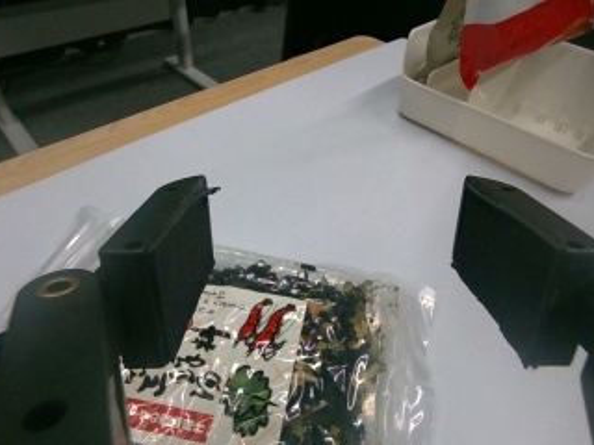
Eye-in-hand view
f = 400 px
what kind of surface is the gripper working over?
it's a white tabletop with a light wood edge.
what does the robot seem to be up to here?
picking up a food packet
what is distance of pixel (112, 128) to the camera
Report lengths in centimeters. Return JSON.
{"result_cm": 45.3}
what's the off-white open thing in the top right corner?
a plastic bin or tray
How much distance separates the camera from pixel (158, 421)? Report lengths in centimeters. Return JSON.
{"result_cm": 20.1}
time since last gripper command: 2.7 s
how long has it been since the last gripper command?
2.7 s
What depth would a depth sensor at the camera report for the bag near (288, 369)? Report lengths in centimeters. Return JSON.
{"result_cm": 22.0}
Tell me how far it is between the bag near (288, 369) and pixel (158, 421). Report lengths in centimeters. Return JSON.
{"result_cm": 6.9}
